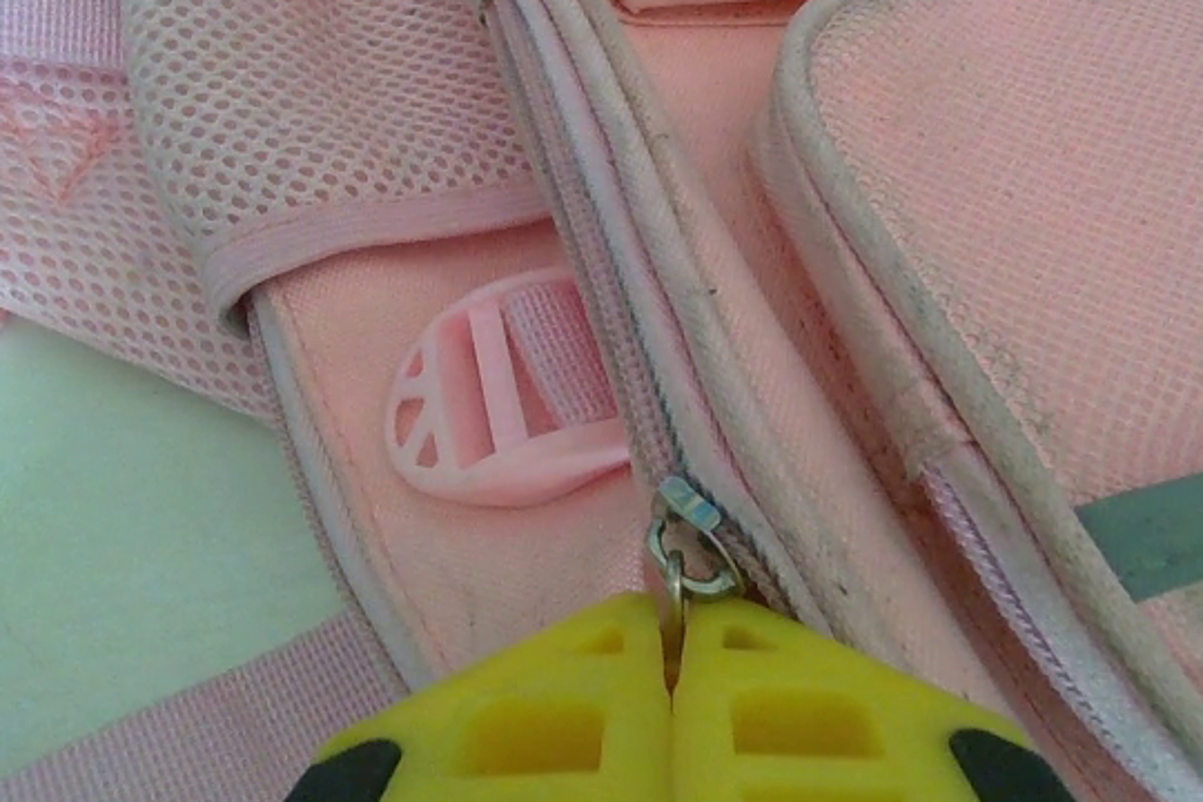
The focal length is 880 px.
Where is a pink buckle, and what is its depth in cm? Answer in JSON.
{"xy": [504, 419], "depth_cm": 12.9}
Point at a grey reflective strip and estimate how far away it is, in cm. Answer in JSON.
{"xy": [1181, 531], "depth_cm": 8.9}
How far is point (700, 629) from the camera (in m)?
0.08
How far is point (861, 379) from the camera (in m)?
0.11
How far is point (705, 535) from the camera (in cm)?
9.1
